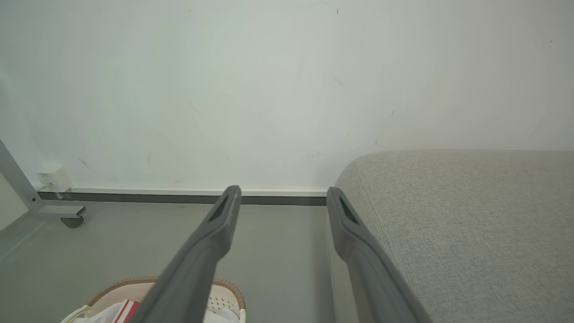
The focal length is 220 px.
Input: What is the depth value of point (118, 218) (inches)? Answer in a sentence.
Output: From the lens, point (118, 218) is about 31.1 in away.
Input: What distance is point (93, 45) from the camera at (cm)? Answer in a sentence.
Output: Along the camera's viewing axis, point (93, 45) is 57.0 cm out.
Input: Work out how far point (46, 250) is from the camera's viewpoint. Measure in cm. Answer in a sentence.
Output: In this image, the depth of point (46, 250) is roughly 66.5 cm.
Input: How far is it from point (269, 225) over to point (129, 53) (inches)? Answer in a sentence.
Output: In the real scene, point (269, 225) and point (129, 53) are separated by 25.8 in, point to point.
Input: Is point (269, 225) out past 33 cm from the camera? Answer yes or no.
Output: yes
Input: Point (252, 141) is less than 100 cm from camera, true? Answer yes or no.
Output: yes
